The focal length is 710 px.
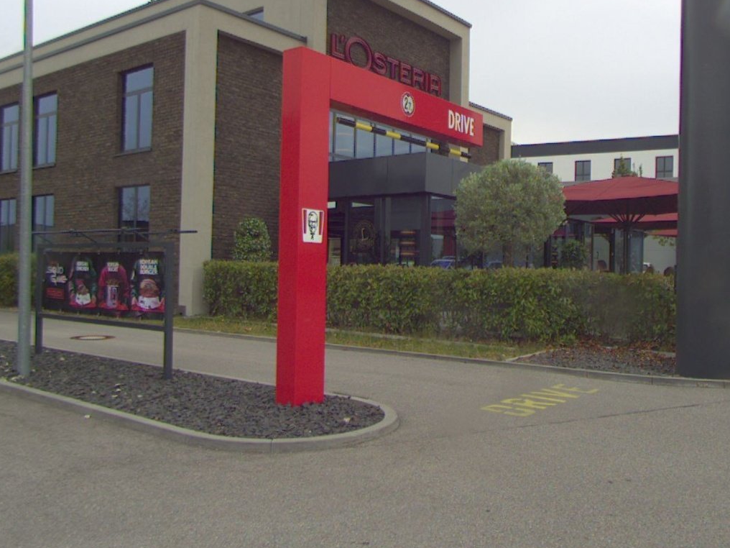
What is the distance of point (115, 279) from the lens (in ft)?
29.0

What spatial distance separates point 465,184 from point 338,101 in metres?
5.94

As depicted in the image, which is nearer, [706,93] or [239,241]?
[706,93]

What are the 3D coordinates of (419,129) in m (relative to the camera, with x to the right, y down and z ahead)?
(0.63, -1.61, 8.14)

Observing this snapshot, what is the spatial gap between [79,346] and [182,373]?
324 centimetres

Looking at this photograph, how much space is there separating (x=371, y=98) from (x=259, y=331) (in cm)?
631

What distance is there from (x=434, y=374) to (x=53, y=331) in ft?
25.6

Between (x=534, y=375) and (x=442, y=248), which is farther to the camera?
(x=442, y=248)

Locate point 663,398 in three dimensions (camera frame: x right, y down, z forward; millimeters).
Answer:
(3088, 1235, 7278)

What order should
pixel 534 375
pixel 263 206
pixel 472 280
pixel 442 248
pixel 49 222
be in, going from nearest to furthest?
1. pixel 534 375
2. pixel 472 280
3. pixel 263 206
4. pixel 49 222
5. pixel 442 248

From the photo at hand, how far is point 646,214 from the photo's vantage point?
18616 millimetres

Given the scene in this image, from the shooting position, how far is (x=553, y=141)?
76.9m

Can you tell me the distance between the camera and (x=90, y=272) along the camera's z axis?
368 inches

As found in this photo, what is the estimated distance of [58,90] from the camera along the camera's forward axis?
65.9 feet

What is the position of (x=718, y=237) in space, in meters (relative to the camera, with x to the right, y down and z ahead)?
(4.56, -0.45, 9.01)

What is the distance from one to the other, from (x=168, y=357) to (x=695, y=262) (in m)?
7.16

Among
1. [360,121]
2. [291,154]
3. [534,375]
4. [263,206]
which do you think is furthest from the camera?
[263,206]

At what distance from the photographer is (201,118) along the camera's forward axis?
1642 cm

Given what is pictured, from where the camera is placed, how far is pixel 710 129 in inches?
357

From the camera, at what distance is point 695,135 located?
9.27 m

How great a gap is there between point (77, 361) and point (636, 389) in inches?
264

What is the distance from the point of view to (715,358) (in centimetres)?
905
